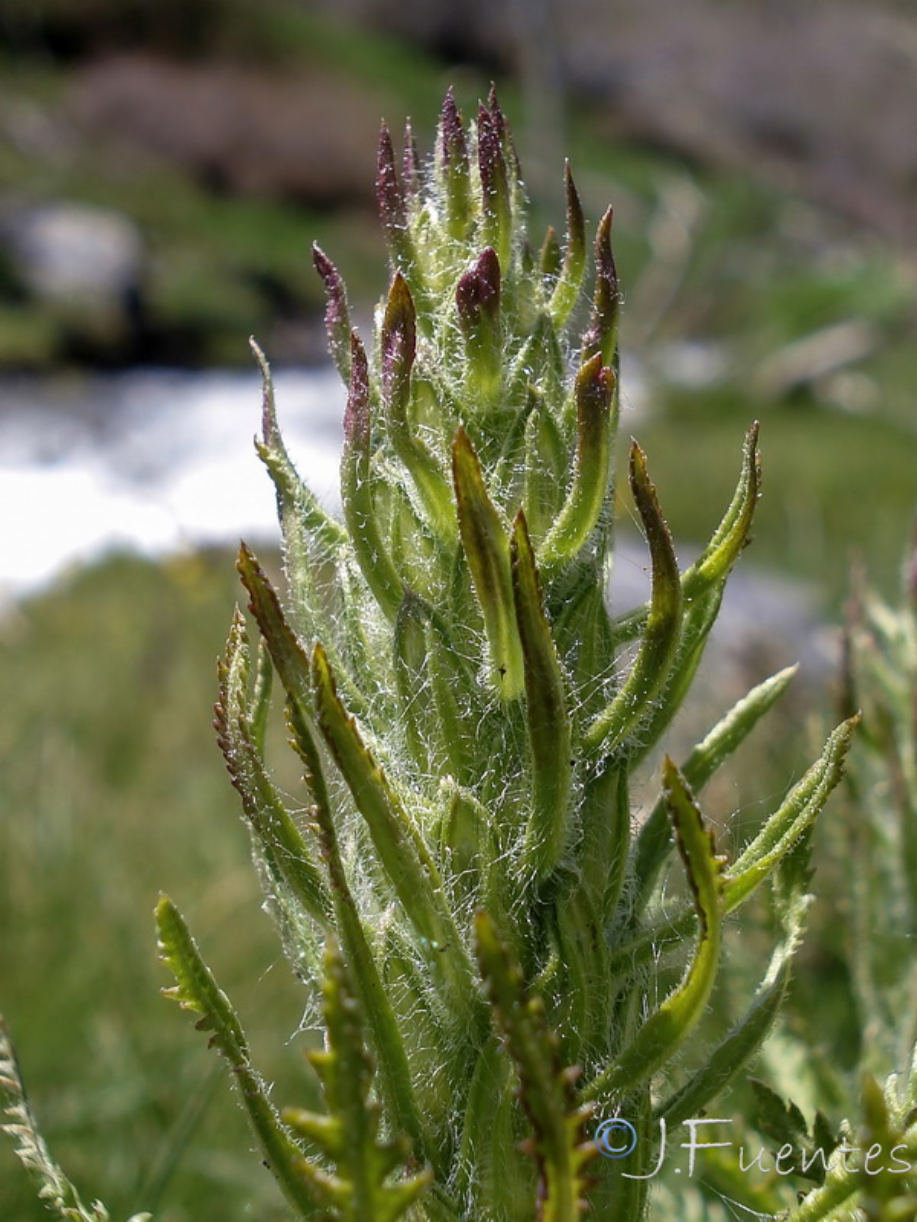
Question: Find the depth of the green leaf at <361, 950>. Use centimeters. Tell me briefly.
Answer: Depth: 14.7cm.

Question: Find the depth of the spot at pixel <485, 761>. Use centimeters. Tell me briefly.
Answer: Depth: 16.4cm.

Question: Find the depth of the dark purple bud tip at <398, 333>. Use centimeters. Tell me briefly.
Answer: Depth: 15.5cm.

Question: Find the depth of the spot at pixel <489, 830>. Use centimeters. Tell me briefly.
Answer: Depth: 16.0cm.

